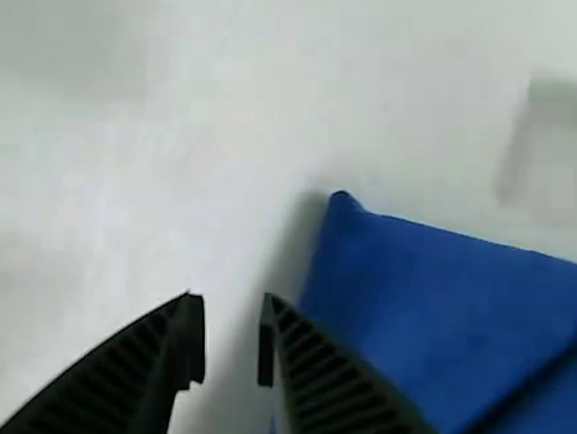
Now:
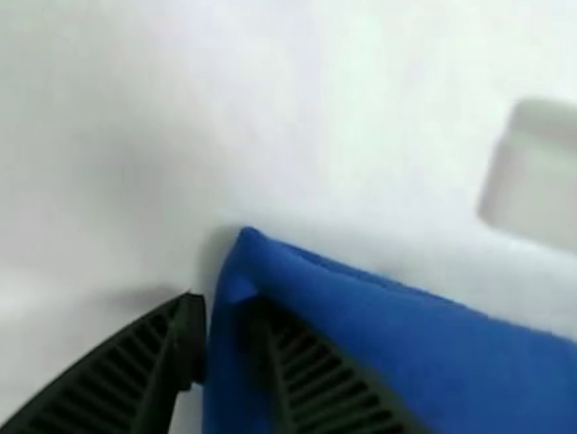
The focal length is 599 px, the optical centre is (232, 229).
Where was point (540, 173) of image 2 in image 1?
[536, 180]
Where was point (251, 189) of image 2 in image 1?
[342, 172]
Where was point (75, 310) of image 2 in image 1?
[210, 245]
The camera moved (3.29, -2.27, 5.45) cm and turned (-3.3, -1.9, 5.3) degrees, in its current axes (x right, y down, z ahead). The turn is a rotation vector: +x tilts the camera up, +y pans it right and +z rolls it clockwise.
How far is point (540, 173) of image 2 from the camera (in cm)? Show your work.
In image 1: (536, 180)
Lens distortion: small
Without the rotation = (536, 180) rotated by (3.3, 1.9, -5.3) degrees = (556, 114)
Disparity in y = 114 − 173 = -59 px
Pixels from centre = 114 − 229 = -115 px
Depth = (focal length × move down − pixels from centre × move ahead) ÷ disparity = (599 × (-2.27) − (-115) × 5.45) ÷ (-59) = (-1359.73 − (-626.75)) ÷ (-59) = -732.98 ÷ (-59) = 12.4 cm
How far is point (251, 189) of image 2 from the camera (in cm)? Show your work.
In image 1: (342, 172)
Lens distortion: small
Without the rotation = (342, 172) rotated by (3.3, 1.9, -5.3) degrees = (356, 125)
Disparity in x = 356 − 251 = 105 px
Pixels from centre = 356 − 232 = 124 px
Depth = (focal length × move right − pixels from centre × move ahead) ÷ disparity = (599 × 3.29 − 124 × 5.45) ÷ 105 = (1970.71 − 675.8) ÷ 105 = 1294.91 ÷ 105 = 12.3 cm
